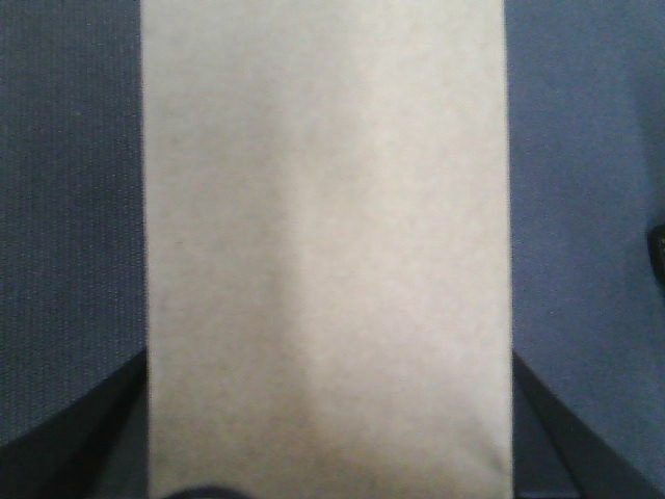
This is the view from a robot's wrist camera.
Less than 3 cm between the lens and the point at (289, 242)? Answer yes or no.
no
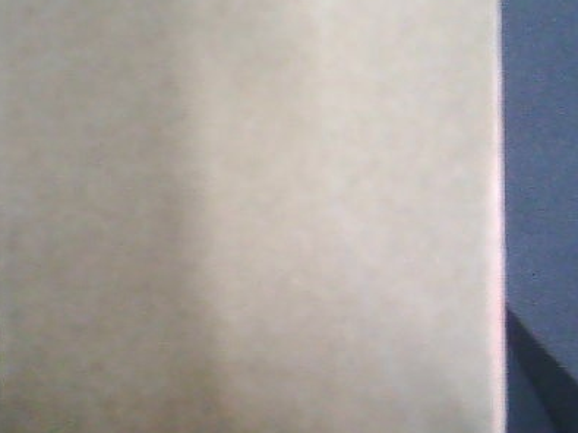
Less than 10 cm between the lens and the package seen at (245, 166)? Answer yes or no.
yes
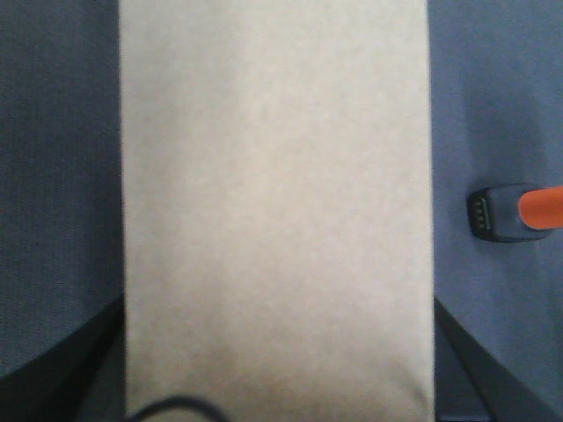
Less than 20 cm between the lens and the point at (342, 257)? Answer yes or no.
yes
